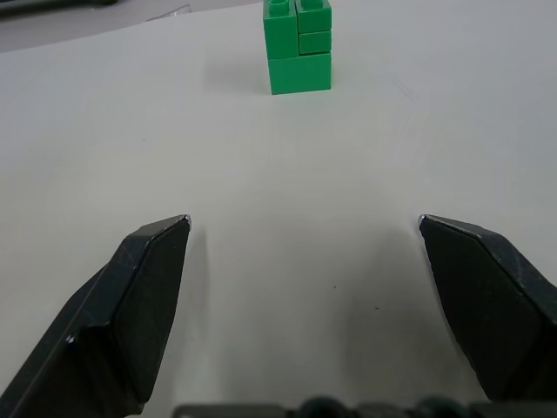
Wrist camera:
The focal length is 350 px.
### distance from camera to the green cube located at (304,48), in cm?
16.7 cm

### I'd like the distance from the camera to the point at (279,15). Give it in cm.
16.0 cm

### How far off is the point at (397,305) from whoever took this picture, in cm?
9.4 cm

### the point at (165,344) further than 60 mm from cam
yes

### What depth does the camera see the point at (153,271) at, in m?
0.075 m

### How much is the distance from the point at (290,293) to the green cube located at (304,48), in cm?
12.4 cm

